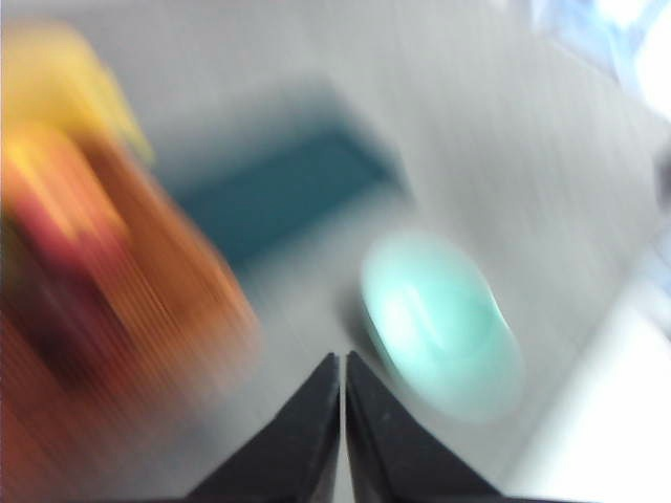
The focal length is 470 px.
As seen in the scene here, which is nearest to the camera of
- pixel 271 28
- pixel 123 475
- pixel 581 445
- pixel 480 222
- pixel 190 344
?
pixel 123 475

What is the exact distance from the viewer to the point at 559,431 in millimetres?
424

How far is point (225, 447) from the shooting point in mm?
357

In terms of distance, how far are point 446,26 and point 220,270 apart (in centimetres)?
66.1

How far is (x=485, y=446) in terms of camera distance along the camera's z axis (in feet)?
1.317

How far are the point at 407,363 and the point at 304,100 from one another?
0.374 m

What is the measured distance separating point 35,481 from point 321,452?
303 mm

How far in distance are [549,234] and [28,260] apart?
0.546 metres

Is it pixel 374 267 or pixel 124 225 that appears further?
pixel 374 267

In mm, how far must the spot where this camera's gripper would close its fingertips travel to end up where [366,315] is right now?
333

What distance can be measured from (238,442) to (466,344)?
22.5cm

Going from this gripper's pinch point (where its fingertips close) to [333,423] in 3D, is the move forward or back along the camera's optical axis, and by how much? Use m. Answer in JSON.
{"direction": "back", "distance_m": 0.021}

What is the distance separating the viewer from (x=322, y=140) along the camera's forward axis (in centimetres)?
58.7

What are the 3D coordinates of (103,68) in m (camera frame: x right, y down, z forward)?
(-0.281, -0.215, 0.560)

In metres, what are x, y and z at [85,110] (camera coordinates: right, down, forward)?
(-0.215, -0.118, 0.399)

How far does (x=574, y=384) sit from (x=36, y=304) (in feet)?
1.505

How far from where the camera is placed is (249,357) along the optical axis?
1.321 ft

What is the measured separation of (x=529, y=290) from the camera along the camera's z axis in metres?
0.520

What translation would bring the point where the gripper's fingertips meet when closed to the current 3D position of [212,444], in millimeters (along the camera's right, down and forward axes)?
(-99, 114, 233)

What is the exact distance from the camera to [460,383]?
433 mm

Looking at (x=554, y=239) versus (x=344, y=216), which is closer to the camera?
(x=344, y=216)

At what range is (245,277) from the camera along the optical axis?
444 mm

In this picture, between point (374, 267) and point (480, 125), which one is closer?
point (374, 267)

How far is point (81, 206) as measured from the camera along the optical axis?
36.4 cm

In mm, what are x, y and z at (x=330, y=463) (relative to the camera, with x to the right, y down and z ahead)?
(-3, 45, 102)

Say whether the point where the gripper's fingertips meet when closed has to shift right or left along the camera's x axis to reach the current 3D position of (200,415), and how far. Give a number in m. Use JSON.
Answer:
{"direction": "left", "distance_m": 0.110}

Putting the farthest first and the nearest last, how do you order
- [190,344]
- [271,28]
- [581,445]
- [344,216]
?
[271,28] → [344,216] → [581,445] → [190,344]
